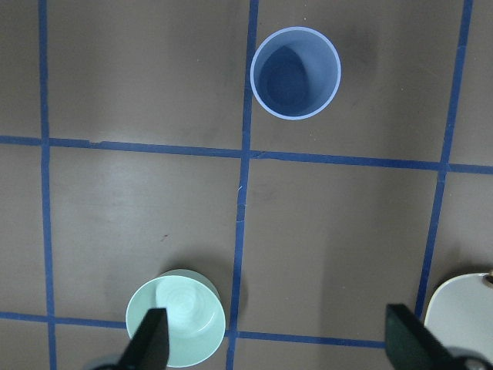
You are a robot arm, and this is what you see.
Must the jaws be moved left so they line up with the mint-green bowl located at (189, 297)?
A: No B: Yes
B
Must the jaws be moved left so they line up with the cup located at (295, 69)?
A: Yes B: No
B
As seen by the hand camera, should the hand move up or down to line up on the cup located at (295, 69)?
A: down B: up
B
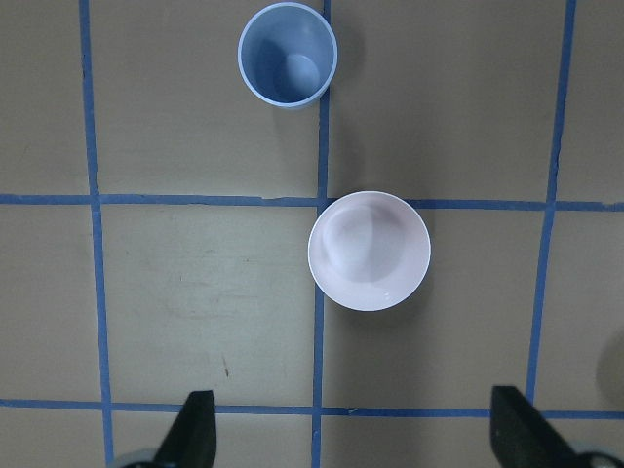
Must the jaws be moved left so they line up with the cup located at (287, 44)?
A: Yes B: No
A
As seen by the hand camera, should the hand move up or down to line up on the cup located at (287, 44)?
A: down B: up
B
